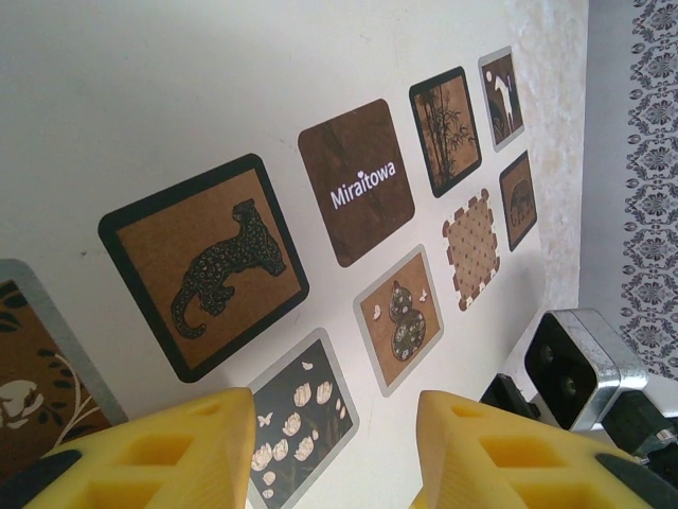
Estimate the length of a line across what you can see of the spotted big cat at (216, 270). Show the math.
Actual span ≈ 2.8 cm
Edges: (170, 307), (268, 231)
Span in the image = √((268 − 170)² + (307 − 231)²) = 124 px
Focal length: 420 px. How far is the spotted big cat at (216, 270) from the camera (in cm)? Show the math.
Depth = focal length × actual span ÷ span in the image = 420 × 2.8 ÷ 124 = 9.5 cm
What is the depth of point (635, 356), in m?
0.168
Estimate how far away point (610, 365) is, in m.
0.165
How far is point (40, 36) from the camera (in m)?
0.066
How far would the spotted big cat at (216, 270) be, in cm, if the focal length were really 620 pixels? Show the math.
Depth = focal length × actual span ÷ span in the image = 620 × 2.8 ÷ 124 = 14.0 cm
